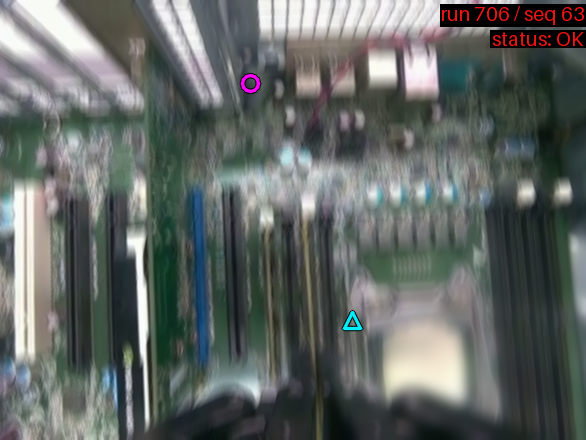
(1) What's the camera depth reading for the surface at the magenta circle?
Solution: 0.195 m
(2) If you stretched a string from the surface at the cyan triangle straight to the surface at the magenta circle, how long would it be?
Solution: 0.138 m
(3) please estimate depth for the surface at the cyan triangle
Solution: 0.193 m
